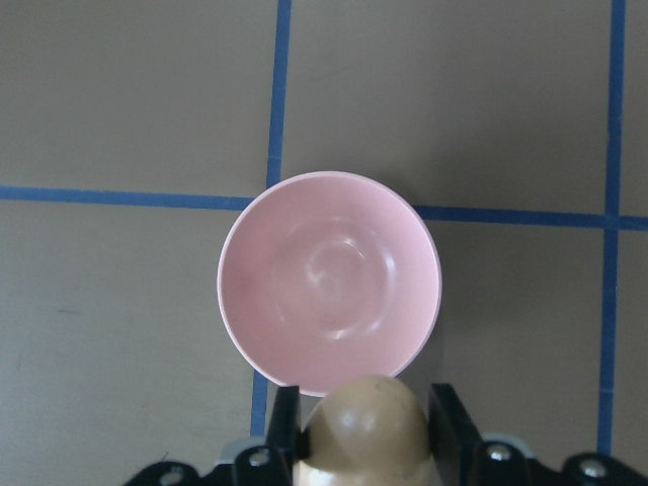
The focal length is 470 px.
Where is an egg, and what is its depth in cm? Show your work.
Position in the image: (367, 430)
Opposite edges: (305, 430), (427, 430)
Size in pixels = 427 - 305 = 122 px
Physical size ~ 3.9 cm
Depth = focal length * physical size / size in pixels = 470 * 3.9 / 122 = 15.0 cm
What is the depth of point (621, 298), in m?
0.33
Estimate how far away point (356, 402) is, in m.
0.15
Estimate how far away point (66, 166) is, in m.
0.35
